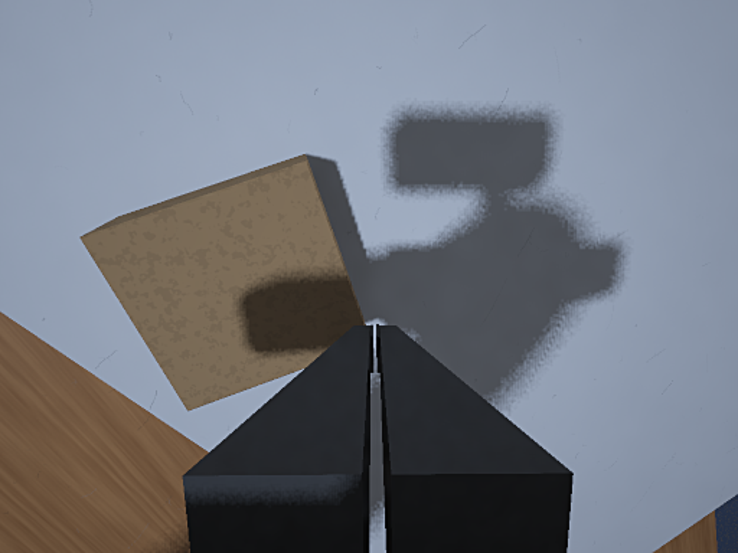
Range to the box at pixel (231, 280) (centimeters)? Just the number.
15.1
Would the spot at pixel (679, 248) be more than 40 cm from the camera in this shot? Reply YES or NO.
NO
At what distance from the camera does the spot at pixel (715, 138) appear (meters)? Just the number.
0.206
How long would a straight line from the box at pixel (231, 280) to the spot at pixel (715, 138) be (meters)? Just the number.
0.246
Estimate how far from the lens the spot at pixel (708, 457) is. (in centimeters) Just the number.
29.7
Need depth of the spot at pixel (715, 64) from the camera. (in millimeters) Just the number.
192
